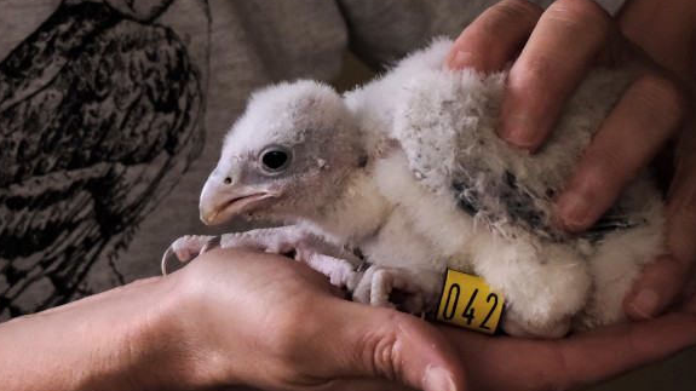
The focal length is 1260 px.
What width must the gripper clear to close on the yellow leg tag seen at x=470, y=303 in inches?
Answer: 0.8in
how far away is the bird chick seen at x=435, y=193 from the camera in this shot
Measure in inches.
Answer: 15.7in
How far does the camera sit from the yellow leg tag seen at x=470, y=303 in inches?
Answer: 15.8in
